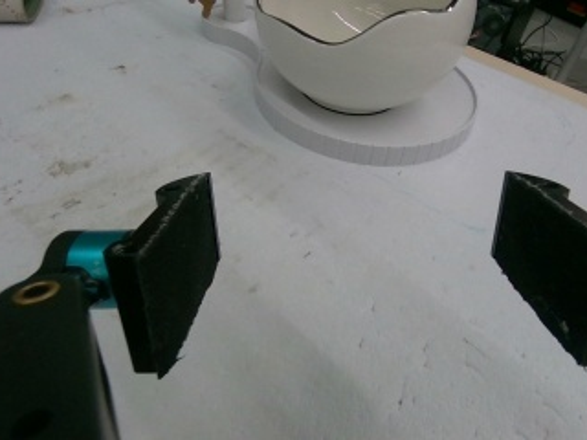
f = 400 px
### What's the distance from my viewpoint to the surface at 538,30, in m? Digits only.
1.991

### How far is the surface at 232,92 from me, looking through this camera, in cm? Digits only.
29.6

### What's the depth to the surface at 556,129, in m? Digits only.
0.290

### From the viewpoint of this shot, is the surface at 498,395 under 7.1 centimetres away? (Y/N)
N

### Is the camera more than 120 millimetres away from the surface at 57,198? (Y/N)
Y

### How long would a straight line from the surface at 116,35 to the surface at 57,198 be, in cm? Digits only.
19.5

